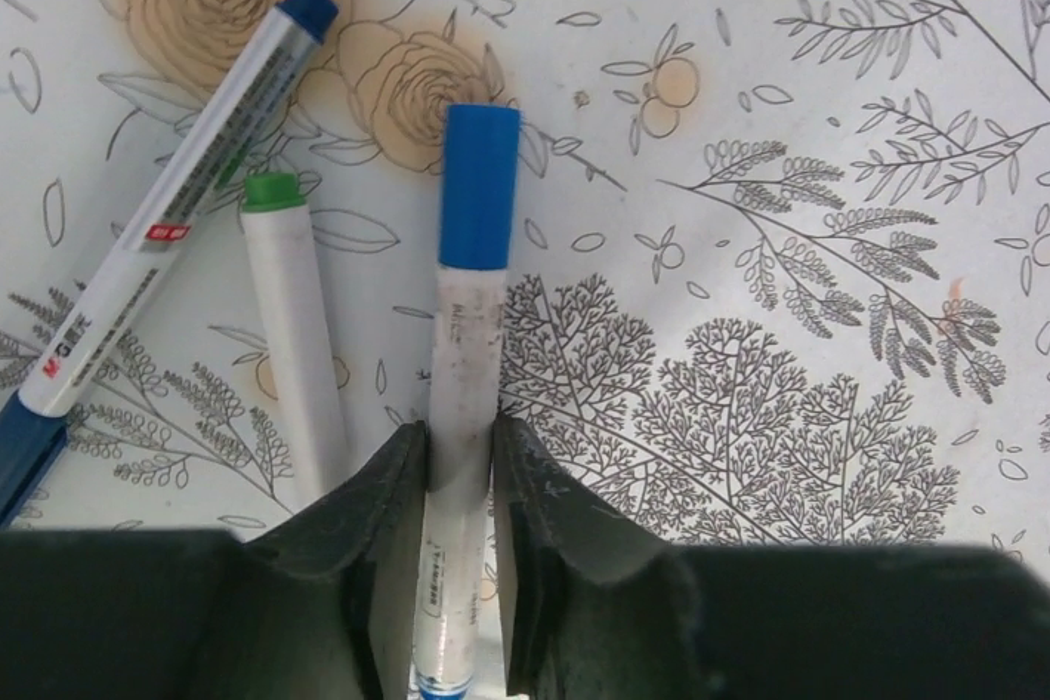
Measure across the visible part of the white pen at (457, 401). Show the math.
Actual size ≈ 1.4 cm
Edge pixels: (431, 399), (498, 405)
Apparent size = √((498 − 431)² + (405 − 399)²) = 67 px
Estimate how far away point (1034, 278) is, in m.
0.16
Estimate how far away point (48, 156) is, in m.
0.12
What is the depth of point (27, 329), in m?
0.13
